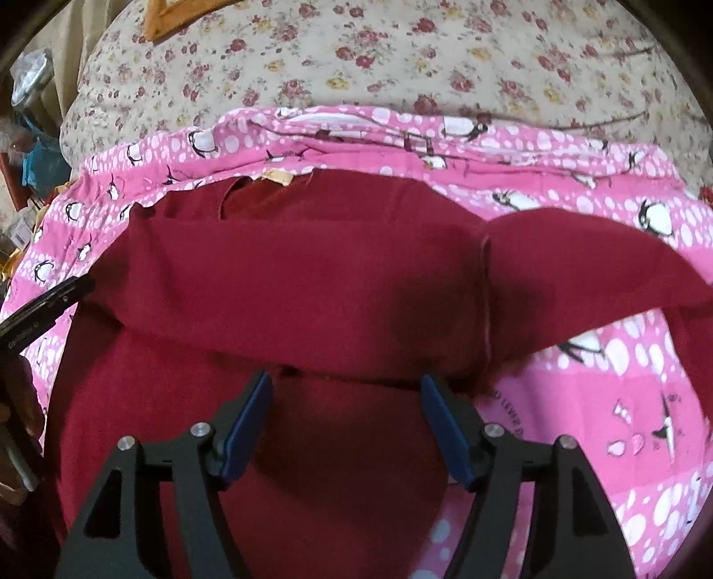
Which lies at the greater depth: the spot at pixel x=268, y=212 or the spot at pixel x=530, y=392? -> the spot at pixel x=268, y=212
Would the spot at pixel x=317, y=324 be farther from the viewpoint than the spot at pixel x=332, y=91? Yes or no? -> no
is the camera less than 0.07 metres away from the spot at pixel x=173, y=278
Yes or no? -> no
